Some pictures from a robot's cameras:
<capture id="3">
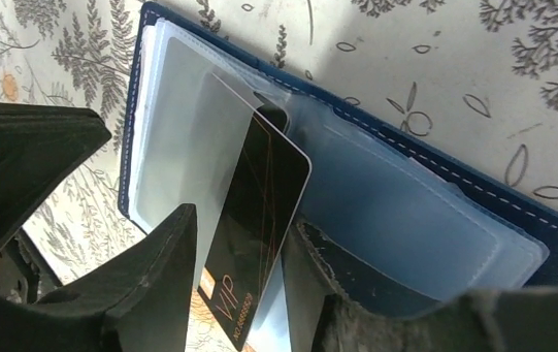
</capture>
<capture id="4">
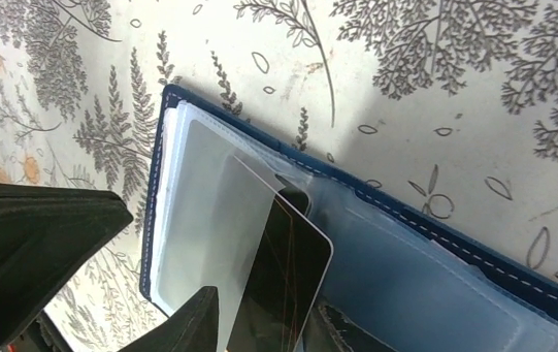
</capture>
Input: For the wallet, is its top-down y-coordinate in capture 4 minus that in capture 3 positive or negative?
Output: positive
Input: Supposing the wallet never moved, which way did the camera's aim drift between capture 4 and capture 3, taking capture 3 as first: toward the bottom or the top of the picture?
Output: the top
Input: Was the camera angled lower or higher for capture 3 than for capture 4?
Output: lower
